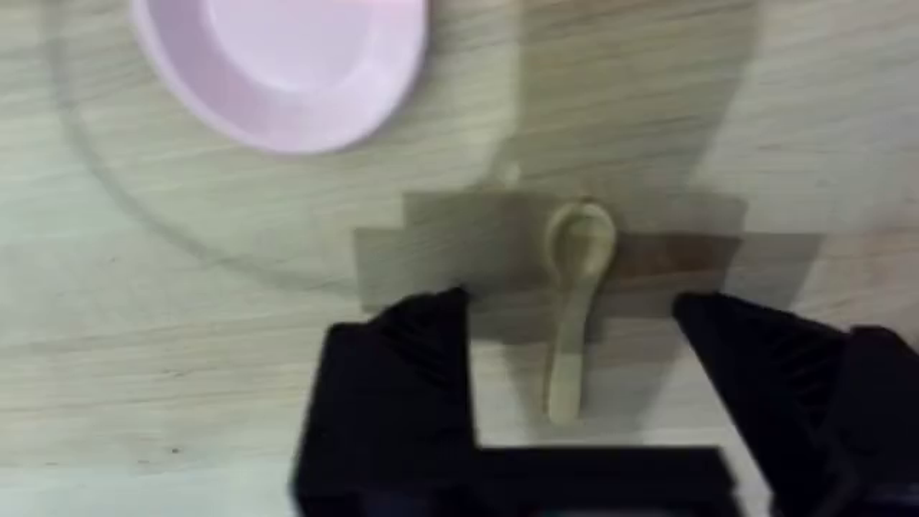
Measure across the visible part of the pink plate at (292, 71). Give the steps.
Real size ≈ 7.2 cm
Edge pixels: (161, 76), (414, 76)
Size in the image = 414 - 161 = 253 px
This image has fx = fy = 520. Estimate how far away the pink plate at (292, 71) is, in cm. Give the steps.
Distance from the camera = focal length · real size / size in the image = 520 · 7.2 / 253 = 14.8 cm
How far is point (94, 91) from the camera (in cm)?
16.2
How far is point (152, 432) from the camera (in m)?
0.249
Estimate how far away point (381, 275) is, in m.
0.199
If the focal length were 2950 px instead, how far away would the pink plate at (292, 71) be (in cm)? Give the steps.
Distance from the camera = focal length · real size / size in the image = 2950 · 7.2 / 253 = 84.0 cm
